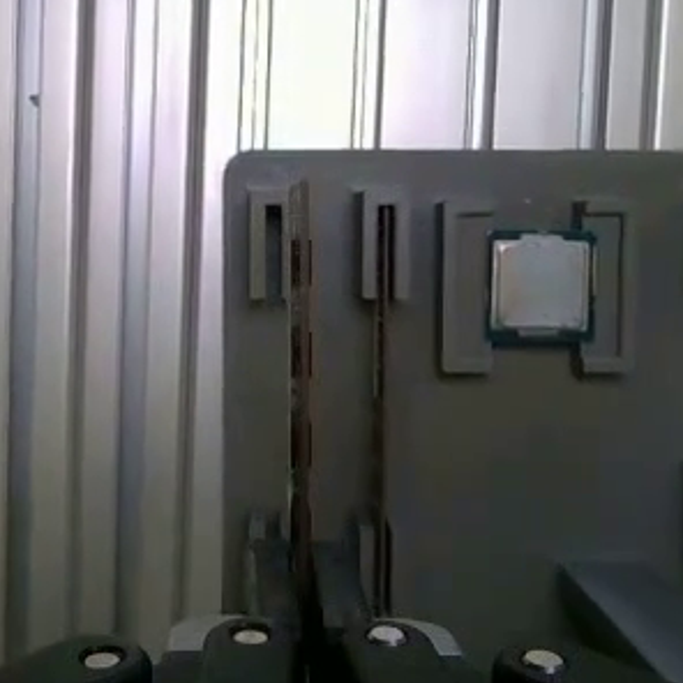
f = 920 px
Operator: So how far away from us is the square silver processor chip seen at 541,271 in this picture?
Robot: 11.8 inches
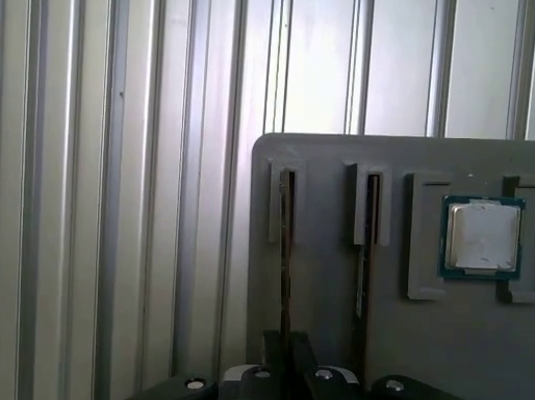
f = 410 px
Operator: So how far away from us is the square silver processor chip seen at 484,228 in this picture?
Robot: 7.1 inches
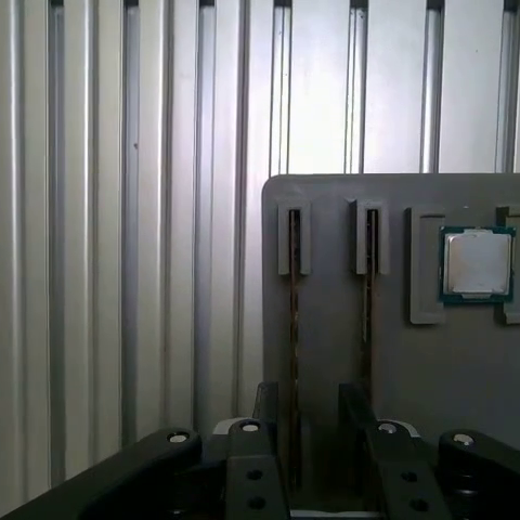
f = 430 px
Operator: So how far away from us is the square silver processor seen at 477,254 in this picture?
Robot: 8.0 inches
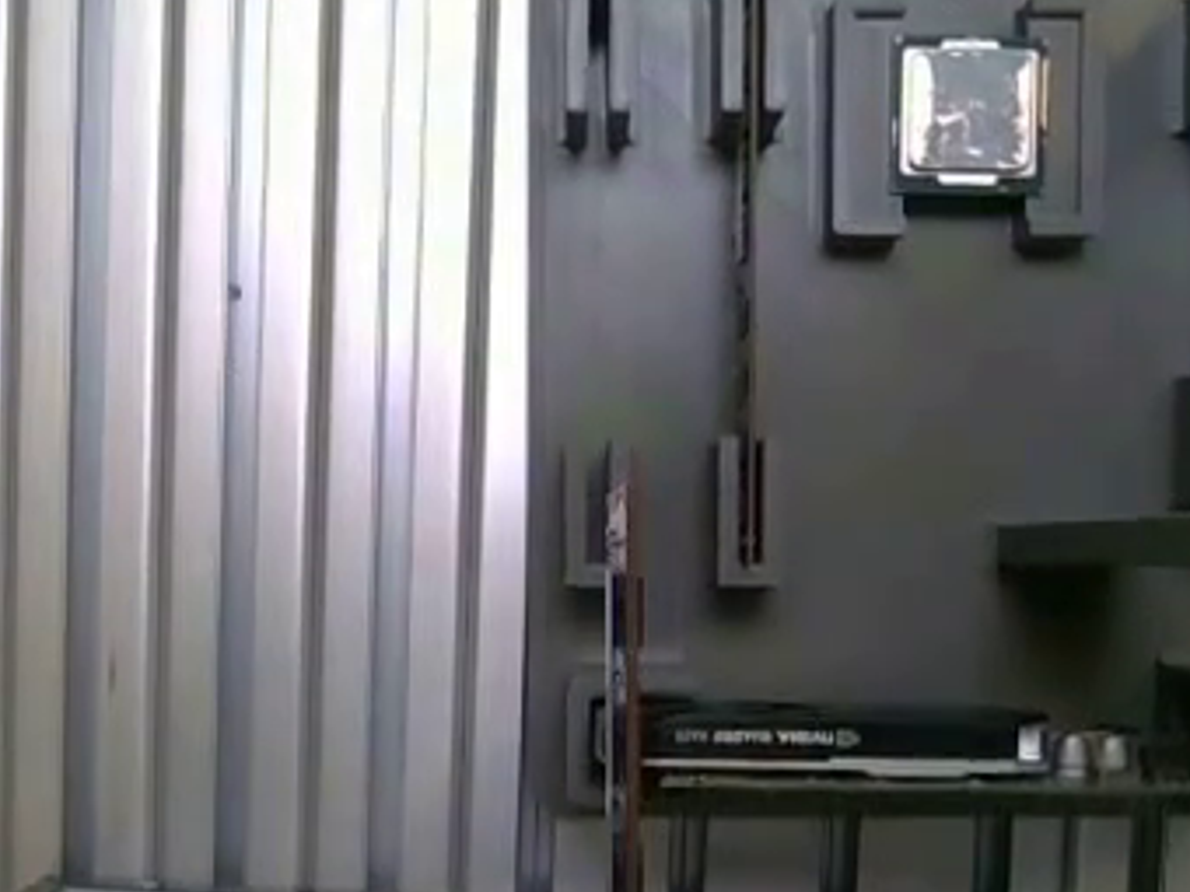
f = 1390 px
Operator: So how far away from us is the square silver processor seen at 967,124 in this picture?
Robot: 12.8 inches
